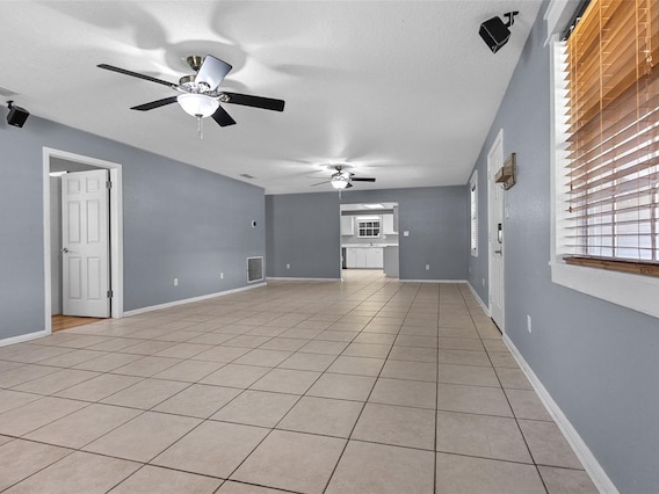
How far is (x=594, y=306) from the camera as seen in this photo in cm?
142

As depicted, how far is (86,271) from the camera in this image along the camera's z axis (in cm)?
495

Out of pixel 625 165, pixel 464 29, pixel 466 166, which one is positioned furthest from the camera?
pixel 466 166

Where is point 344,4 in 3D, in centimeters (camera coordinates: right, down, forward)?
(8, -141, 205)

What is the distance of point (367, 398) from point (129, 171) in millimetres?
4617

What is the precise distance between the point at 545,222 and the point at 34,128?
4.91 metres

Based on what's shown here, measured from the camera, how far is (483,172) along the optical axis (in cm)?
502

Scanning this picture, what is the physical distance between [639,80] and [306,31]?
6.15ft

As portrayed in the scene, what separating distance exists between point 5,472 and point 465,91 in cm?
388

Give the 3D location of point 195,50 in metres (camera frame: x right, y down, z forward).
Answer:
(-0.96, -1.40, 2.56)

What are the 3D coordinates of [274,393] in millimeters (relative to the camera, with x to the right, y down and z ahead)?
(-348, 930, 2255)

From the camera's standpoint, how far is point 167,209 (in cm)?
571

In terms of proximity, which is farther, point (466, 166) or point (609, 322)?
point (466, 166)

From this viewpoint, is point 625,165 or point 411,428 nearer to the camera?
point 625,165

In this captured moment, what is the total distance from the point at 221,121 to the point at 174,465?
8.99 ft

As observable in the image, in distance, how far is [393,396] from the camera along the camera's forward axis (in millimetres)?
2175

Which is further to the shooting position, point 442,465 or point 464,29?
point 464,29

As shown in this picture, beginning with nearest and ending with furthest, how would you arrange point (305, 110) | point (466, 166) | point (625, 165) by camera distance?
1. point (625, 165)
2. point (305, 110)
3. point (466, 166)

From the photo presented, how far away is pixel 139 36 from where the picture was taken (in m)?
2.38

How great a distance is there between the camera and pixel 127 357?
3080mm

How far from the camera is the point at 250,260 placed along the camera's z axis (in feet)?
26.6

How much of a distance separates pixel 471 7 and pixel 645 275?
5.86 ft

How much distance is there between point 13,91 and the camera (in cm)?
325
